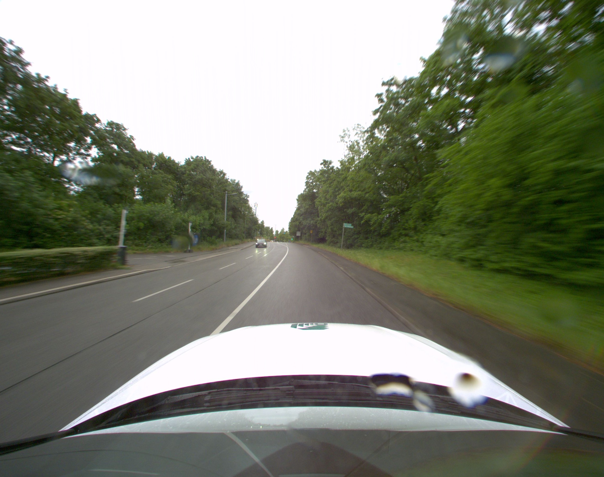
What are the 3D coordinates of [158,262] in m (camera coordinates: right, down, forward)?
(-9.33, 1.60, 14.25)

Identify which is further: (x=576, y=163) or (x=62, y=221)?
(x=62, y=221)

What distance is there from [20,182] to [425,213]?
26819 mm

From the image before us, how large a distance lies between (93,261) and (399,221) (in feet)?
66.3

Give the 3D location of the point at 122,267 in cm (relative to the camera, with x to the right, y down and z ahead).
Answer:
(-869, 144, 1069)

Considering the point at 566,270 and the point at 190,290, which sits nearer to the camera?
the point at 566,270

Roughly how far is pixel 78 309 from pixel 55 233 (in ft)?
55.6

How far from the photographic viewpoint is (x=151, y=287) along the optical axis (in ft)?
23.8

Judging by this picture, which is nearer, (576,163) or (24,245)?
(576,163)

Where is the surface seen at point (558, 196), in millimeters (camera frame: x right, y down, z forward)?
(5496, -879, 4926)

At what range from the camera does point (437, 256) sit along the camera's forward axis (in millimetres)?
11187

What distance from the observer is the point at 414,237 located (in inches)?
617

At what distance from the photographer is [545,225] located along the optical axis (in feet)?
19.9

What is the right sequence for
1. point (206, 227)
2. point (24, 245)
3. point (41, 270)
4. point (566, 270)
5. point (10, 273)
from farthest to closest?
point (206, 227) > point (24, 245) > point (41, 270) > point (10, 273) > point (566, 270)

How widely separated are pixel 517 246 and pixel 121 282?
41.8ft

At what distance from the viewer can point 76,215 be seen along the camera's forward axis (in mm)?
16686

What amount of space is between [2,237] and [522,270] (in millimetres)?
26928

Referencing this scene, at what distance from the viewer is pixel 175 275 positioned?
9.68 metres

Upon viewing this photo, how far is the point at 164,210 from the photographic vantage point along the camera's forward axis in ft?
68.9

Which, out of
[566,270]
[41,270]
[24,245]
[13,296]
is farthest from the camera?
[24,245]

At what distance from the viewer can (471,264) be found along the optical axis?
8394 mm

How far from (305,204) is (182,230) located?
2931 cm

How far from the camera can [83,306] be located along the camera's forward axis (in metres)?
5.20
